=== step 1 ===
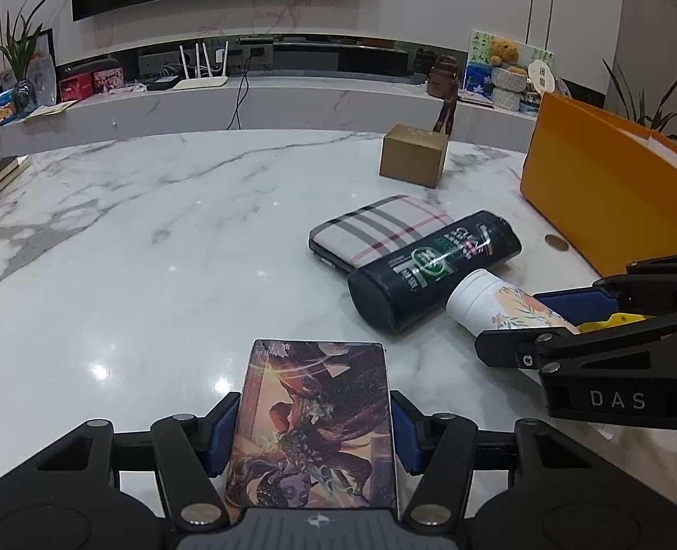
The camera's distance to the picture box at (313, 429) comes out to 12cm.
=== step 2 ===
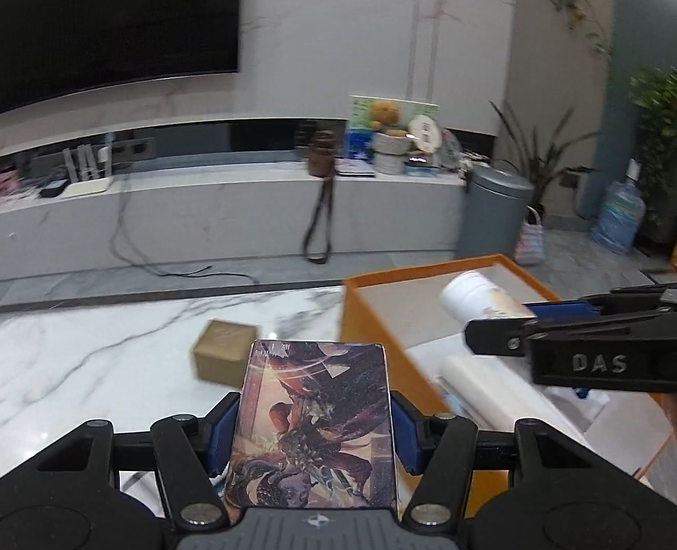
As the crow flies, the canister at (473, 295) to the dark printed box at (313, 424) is 11cm.
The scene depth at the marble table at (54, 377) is 35cm.
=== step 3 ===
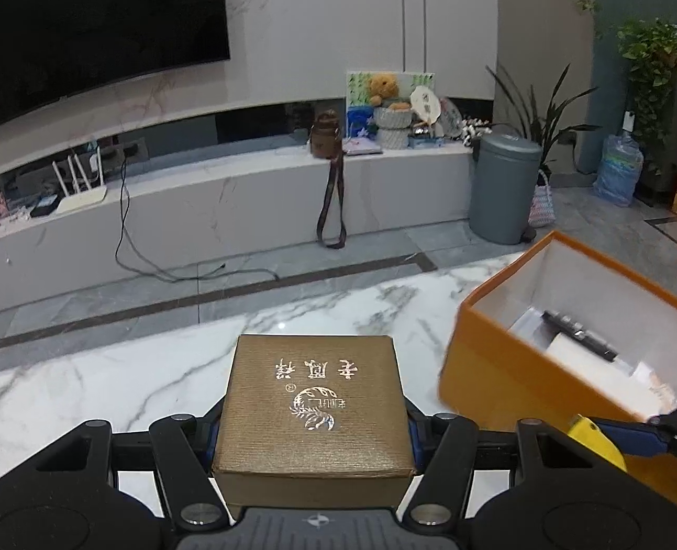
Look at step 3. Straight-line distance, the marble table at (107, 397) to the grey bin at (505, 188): 137cm.
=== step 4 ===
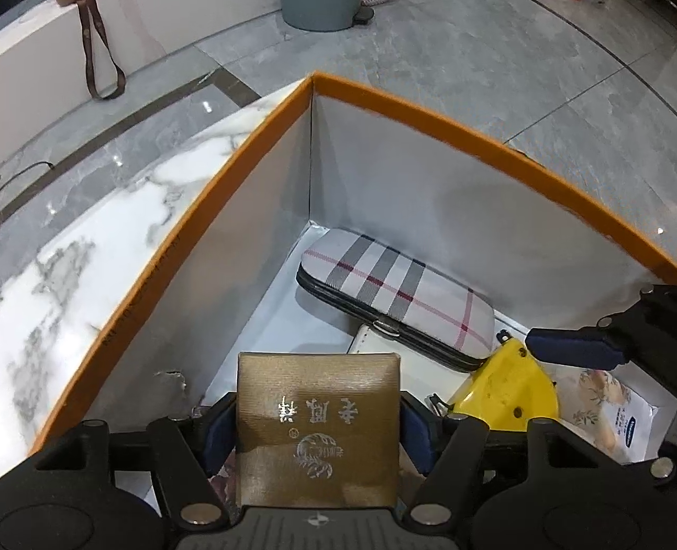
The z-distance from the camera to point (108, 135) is 81cm.
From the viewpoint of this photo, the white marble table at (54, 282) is 21cm away.
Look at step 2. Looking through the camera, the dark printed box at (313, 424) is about 12cm away.
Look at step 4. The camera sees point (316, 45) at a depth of 98cm.
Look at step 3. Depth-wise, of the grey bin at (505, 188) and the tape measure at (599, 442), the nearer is the tape measure.
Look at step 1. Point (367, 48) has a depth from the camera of 139cm.
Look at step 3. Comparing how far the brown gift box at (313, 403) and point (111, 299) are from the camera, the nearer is the brown gift box at (313, 403).
